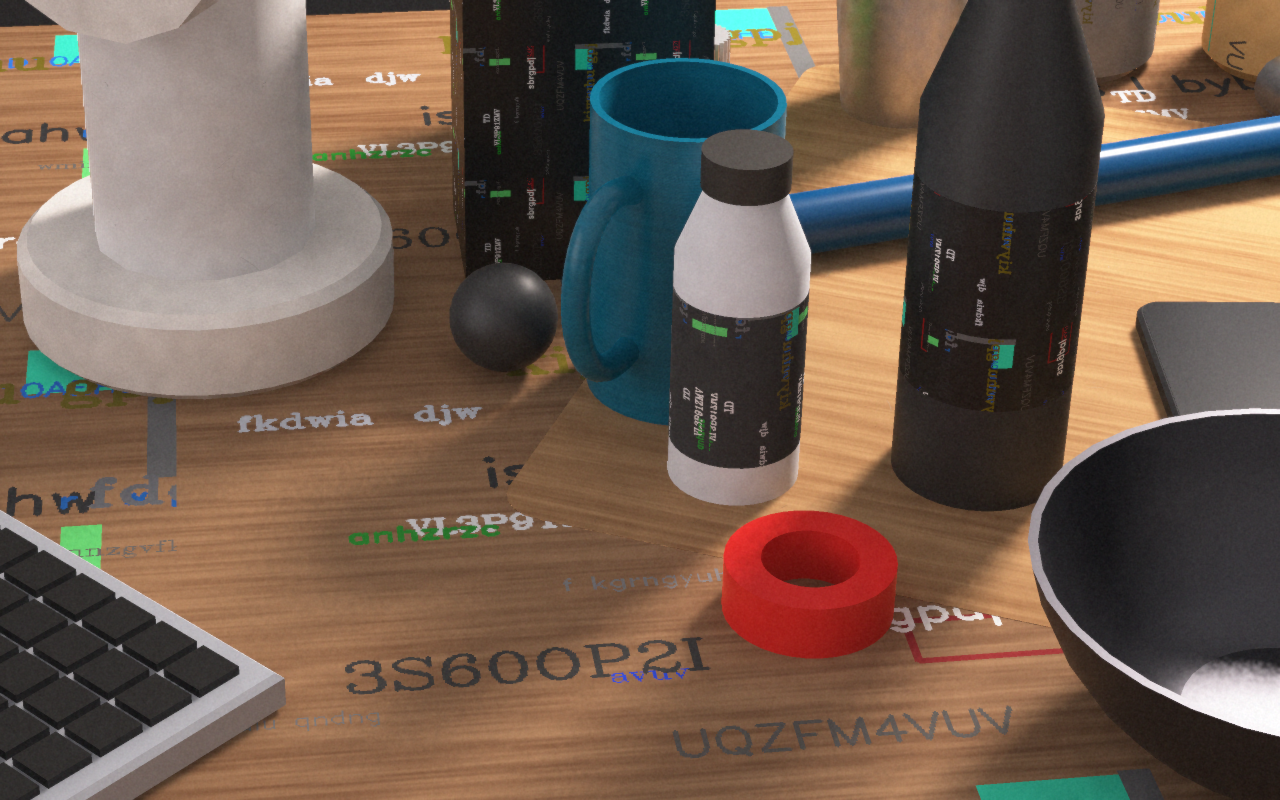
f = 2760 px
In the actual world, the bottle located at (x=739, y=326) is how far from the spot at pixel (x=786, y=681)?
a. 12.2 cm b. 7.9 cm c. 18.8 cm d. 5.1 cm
a
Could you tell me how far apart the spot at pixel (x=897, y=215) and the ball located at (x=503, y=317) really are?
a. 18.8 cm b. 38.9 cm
a
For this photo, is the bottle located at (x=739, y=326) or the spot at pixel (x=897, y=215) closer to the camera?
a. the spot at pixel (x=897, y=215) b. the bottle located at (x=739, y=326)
b
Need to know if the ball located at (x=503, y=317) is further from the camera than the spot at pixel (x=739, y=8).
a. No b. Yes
a
